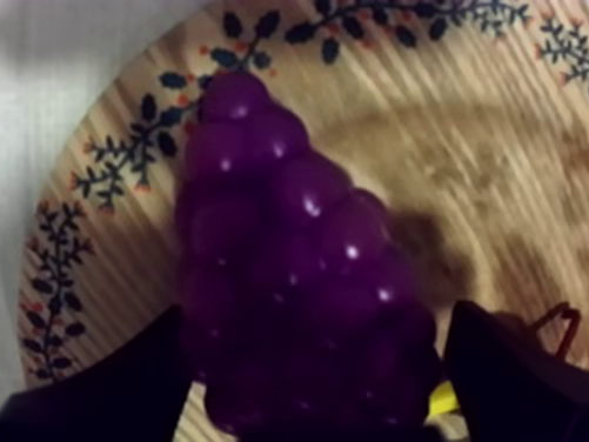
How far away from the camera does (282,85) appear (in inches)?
5.20

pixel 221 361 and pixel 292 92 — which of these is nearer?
pixel 221 361

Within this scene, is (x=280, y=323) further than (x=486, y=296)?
No

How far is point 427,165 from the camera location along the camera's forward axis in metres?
0.146

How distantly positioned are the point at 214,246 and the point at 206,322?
18 mm

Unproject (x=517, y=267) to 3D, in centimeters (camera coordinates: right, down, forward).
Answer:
(8.5, 1.8, 15.8)

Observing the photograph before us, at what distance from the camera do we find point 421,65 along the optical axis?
0.133 m

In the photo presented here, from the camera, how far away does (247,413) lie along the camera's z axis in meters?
0.106

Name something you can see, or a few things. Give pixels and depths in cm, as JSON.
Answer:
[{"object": "wooden board", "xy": [539, 176], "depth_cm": 14.9}]

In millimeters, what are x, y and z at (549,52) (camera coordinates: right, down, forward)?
(88, -59, 131)

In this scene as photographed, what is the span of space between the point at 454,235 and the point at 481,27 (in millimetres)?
73

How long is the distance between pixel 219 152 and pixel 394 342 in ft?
0.209

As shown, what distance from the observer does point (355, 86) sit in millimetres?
135

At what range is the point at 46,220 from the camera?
5.31 inches

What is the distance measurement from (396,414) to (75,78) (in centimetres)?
14.1

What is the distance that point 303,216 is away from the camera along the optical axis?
0.106 meters

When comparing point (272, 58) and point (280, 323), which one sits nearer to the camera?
point (280, 323)

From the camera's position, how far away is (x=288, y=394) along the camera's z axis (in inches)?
4.08
